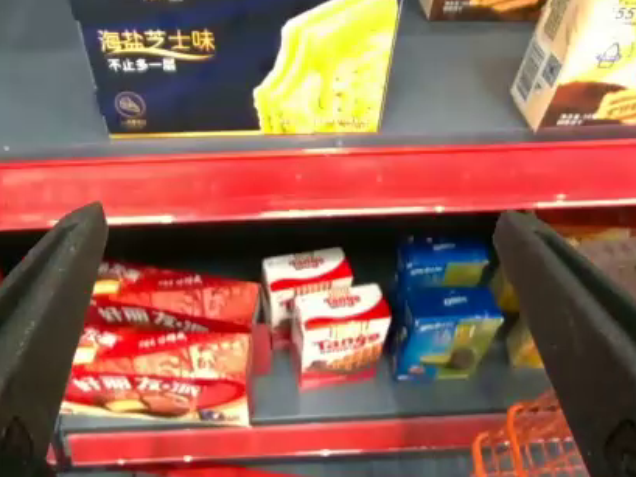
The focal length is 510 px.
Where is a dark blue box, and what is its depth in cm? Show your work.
Position in the image: (232, 44)
Edges: (86, 47), (392, 47)
Apparent span = 392 - 86 = 306 px
Actual span ≈ 16.5 cm
Distance from the camera = focal length * actual span / apparent span = 510 * 16.5 / 306 = 27.5 cm
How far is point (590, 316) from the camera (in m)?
0.086
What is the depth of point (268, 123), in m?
0.310
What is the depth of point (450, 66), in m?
0.382
